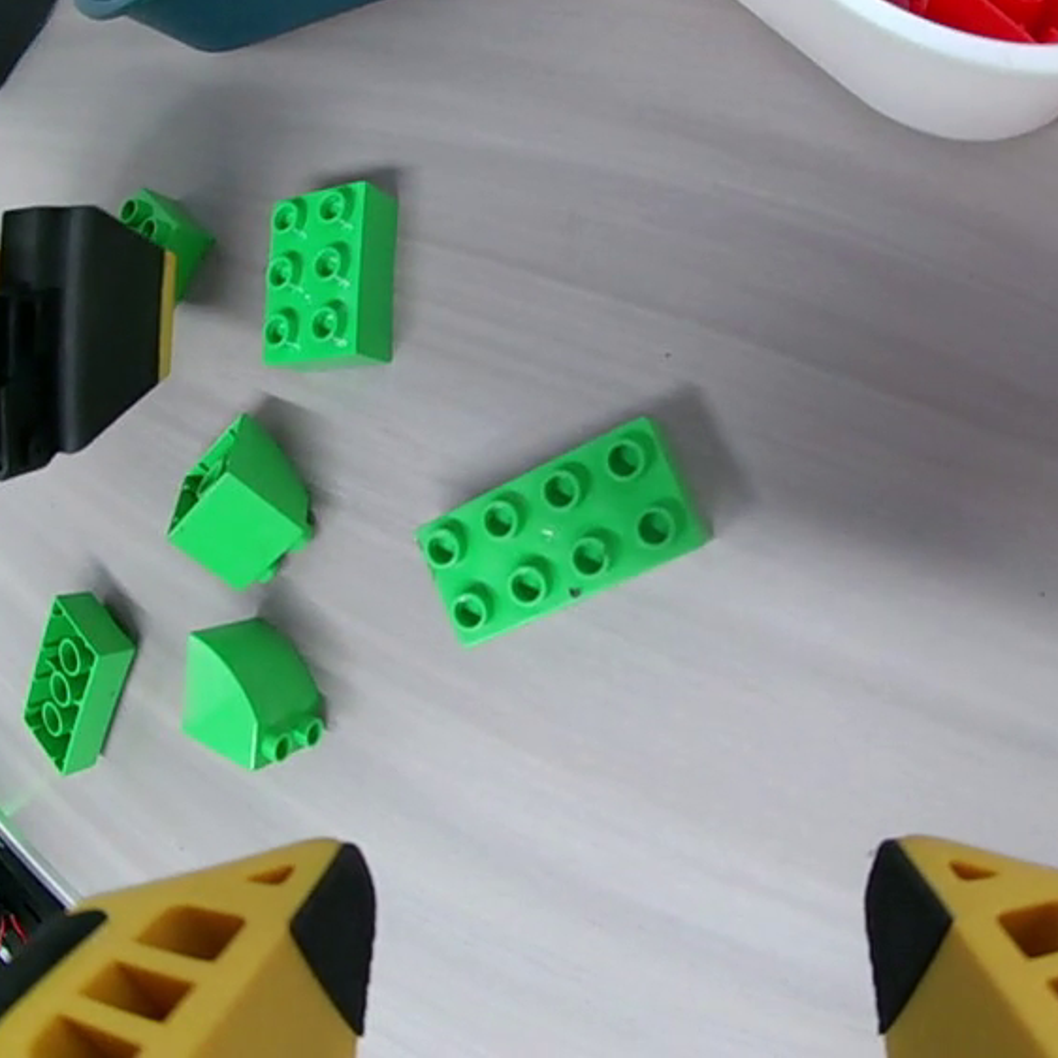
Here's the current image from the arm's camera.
1. Does the right half of the photo contain less or more of the white tub @ column 932, row 78 than the left half?
A. less B. more
B.
2. If the shorter green brick @ column 85, row 654 slid sideways at a constant speed, which way, right or left, would get it out of the photo sooner?
A. right B. left
B.
3. From the viewpoint of someone facing the lens, which side is the small green brick @ column 609, row 511 on when compared to the shorter green brick @ column 85, row 654, left or right?
A. right B. left
B.
4. Reading the photo right to left like a line of Arabic text, do you come to the white tub @ column 932, row 78 after or before the photo's centre?
A. after B. before
B.
